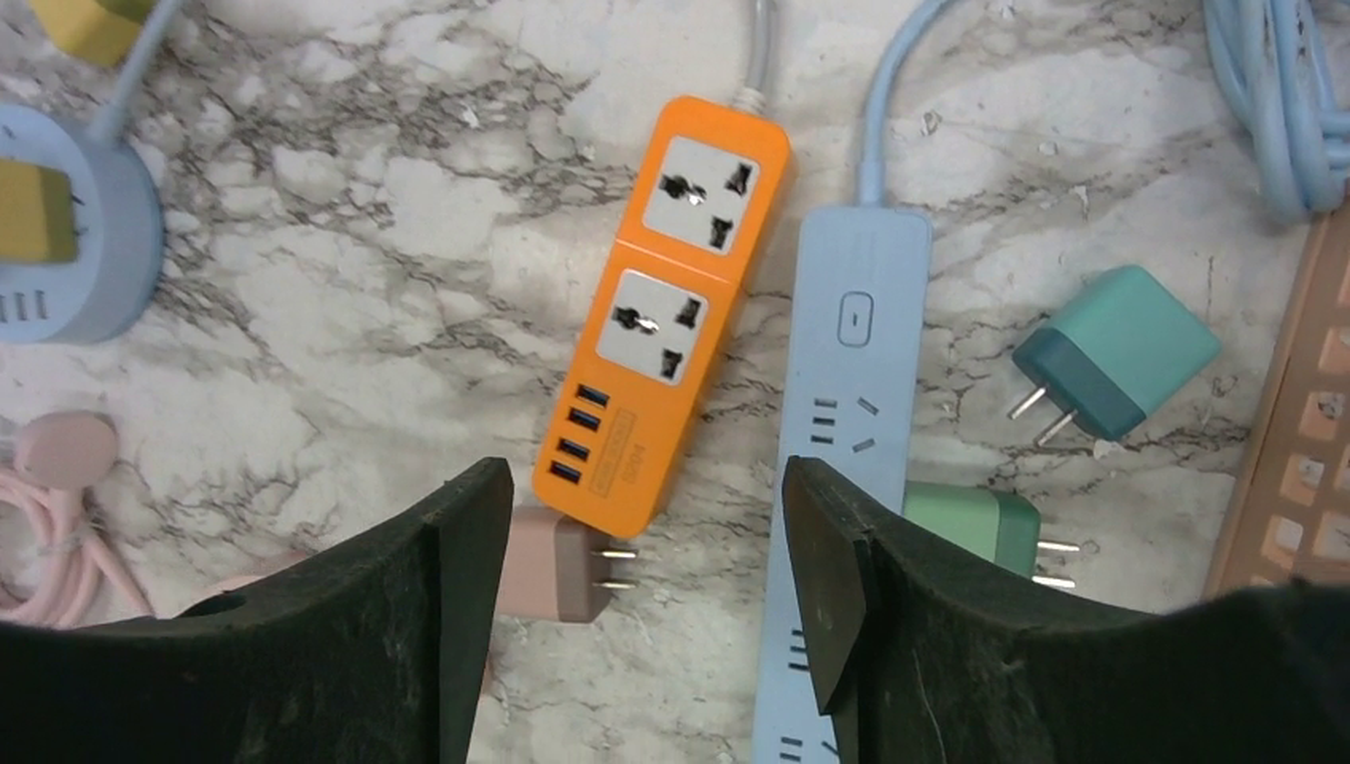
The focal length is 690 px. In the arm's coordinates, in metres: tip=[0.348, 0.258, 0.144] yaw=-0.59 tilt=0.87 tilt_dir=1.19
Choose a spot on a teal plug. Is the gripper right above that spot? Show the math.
Teal plug: pixel (1123, 346)
Going straight down, the gripper lands at: (735, 420)
Offset right in the picture ≈ 0.129 m
Offset up in the picture ≈ 0.028 m
Picture right, in the arm's axes = (cos(yaw), sin(yaw)) = (cos(-0.59), sin(-0.59)) = (0.831, -0.556)
Picture up, in the arm's axes = (-sin(yaw), cos(yaw)) = (0.556, 0.831)
Move = offset right × picture right + offset up × picture up = 0.129 × (0.831, -0.556) + 0.028 × (0.556, 0.831) = (0.123, -0.048) m
New position = tip + move = (0.348, 0.258) + (0.123, -0.048) = (0.471, 0.210) m
Distance to move = √(0.123² + (-0.048)²) = 0.132 m
Lined up (within 0.02 m)? 0.132 ≥ 0.02, so no
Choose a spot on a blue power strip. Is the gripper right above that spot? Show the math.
Blue power strip: pixel (865, 253)
Going straight down, the gripper lands at: (735, 420)
Offset right in the picture ≈ 0.049 m
Offset up in the picture ≈ 0.059 m
Picture right, in the arm's axes = (cos(yaw), sin(yaw)) = (cos(-0.59), sin(-0.59)) = (0.831, -0.556)
Picture up, in the arm's axes = (-sin(yaw), cos(yaw)) = (0.556, 0.831)
Move = offset right × picture right + offset up × picture up = 0.049 × (0.831, -0.556) + 0.059 × (0.556, 0.831) = (0.074, 0.022) m
New position = tip + move = (0.348, 0.258) + (0.074, 0.022) = (0.422, 0.280) m
Distance to move = √(0.074² + 0.022²) = 0.077 m
Lined up (within 0.02 m)? 0.077 ≥ 0.02, so no
